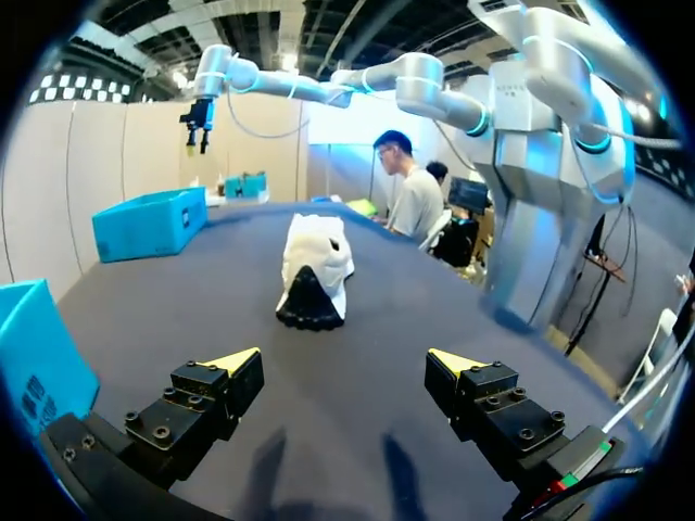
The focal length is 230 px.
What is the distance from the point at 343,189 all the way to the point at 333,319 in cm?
225.4

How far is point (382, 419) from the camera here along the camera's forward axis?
6.85 inches

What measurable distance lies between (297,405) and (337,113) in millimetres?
2207

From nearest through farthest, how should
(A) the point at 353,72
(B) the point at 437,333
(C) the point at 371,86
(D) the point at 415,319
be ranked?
(B) the point at 437,333
(D) the point at 415,319
(C) the point at 371,86
(A) the point at 353,72

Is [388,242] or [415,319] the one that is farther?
[388,242]

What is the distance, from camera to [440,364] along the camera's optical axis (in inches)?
3.67

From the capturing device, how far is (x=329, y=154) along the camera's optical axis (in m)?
2.166

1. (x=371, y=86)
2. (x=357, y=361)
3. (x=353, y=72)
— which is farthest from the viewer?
(x=353, y=72)

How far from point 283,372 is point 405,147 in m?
1.309

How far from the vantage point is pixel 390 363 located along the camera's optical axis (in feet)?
0.795

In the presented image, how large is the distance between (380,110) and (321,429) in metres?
2.154

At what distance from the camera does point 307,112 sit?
2.008 meters

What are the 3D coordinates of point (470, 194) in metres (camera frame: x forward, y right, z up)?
(2.240, 1.416, 0.804)

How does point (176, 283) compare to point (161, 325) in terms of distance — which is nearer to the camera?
point (161, 325)

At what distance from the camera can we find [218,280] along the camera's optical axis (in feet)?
1.247

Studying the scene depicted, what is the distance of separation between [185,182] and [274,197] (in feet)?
3.750

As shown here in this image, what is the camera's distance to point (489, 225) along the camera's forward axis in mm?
2385

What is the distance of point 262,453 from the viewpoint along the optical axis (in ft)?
0.428

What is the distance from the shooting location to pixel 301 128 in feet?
6.869

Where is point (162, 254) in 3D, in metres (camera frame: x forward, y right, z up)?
(0.446, -0.465, 0.029)

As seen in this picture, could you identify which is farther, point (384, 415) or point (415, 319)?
point (415, 319)

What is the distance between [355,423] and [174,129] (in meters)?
3.024

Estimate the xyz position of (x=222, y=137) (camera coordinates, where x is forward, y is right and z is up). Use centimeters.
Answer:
(195.5, -134.9, 140.3)
